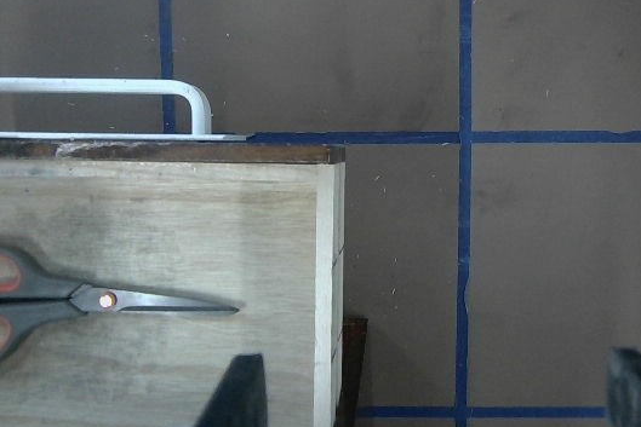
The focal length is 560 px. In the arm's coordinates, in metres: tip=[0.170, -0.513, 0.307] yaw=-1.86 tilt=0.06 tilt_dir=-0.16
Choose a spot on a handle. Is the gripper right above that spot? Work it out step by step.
Handle: pixel (9, 84)
Where the gripper would land: (411, 214)
Gap right in the picture ~ -0.228 m
Gap up in the picture ~ 0.099 m
Picture right, in the arm's axes = (cos(yaw), sin(yaw)) = (cos(-1.86), sin(-1.86)) = (-0.285, -0.958)
Picture up, in the arm's axes = (-sin(yaw), cos(yaw)) = (0.958, -0.285)
Move = gap right * picture right + gap up * picture up = -0.228 * (-0.285, -0.958) + 0.099 * (0.958, -0.285) = (0.160, 0.190) m
Target = tip + move = (0.170, -0.513) + (0.160, 0.190) = (0.330, -0.323) m
Distance to move = sqrt(0.160**2 + 0.190**2) = 0.248 m
Lined up (within 0.02 m)? 0.248 >= 0.02, so no
